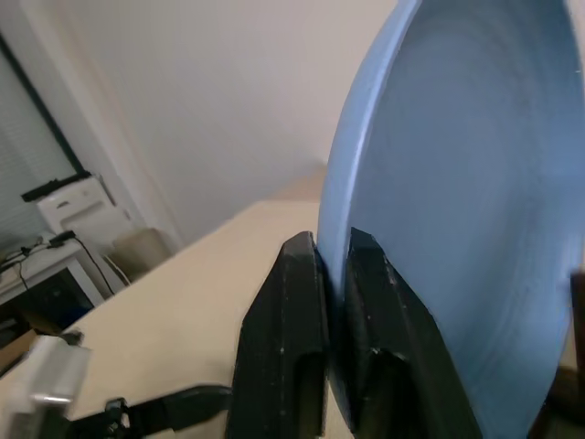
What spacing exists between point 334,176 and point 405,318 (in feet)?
0.104

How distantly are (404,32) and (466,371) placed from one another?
148 mm

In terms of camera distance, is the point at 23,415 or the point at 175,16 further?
the point at 175,16

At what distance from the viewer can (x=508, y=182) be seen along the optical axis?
0.175 metres

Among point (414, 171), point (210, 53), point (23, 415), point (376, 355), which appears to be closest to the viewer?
point (376, 355)

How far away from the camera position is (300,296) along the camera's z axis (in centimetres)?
6.5

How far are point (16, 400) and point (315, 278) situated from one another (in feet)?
0.596

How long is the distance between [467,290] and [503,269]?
3.0cm

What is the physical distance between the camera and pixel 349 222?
73 mm

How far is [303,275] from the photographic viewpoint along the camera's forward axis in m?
0.069

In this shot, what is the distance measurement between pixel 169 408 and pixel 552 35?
0.296 metres

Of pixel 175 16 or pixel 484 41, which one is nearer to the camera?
pixel 484 41

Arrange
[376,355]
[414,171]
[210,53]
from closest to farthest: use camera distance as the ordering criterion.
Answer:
[376,355] → [414,171] → [210,53]

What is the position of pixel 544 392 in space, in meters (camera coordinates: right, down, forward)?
(0.114, 0.077, 0.158)

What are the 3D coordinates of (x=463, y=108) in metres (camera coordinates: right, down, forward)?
(0.068, -0.043, 0.138)

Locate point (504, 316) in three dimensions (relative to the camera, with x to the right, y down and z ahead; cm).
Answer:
(10.6, 4.8, 17.5)

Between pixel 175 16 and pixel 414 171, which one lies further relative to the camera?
pixel 175 16

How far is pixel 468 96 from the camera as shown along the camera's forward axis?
0.138 meters

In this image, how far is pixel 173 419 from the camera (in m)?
0.241

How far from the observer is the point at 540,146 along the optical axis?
0.179 m

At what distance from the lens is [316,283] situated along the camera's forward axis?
6.7 centimetres

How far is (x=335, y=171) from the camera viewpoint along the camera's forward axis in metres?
0.077

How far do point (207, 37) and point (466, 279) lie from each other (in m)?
0.865
